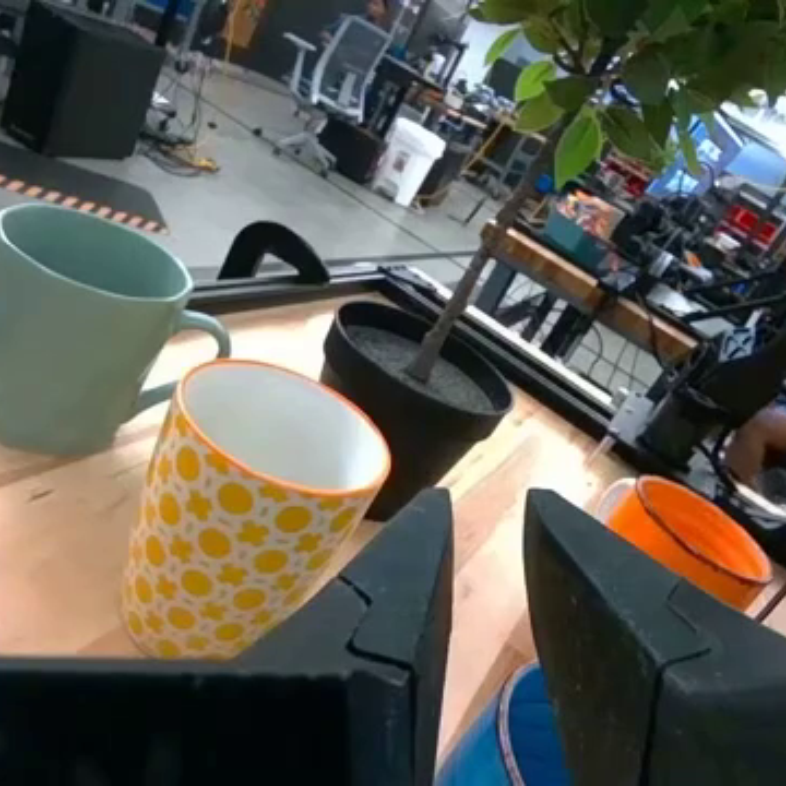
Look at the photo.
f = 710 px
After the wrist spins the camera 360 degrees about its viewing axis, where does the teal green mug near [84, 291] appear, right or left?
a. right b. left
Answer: b
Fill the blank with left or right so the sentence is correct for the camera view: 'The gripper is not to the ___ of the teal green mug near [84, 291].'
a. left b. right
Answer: a
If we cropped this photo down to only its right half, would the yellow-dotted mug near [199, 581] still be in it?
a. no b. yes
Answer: a
